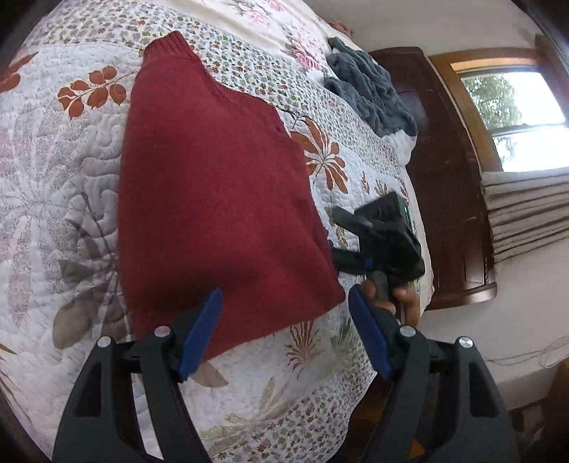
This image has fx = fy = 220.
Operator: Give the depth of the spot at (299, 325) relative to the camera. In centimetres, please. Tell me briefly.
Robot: 26.6 centimetres, roughly.
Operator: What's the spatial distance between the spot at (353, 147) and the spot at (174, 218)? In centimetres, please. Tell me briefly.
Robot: Around 50.8 centimetres, point to point.
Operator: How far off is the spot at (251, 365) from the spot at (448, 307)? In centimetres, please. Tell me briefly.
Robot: Approximately 120.0 centimetres.
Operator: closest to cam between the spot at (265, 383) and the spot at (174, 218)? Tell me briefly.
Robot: The closer one is the spot at (174, 218).
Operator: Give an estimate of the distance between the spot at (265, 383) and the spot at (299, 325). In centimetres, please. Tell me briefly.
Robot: Around 9.1 centimetres.
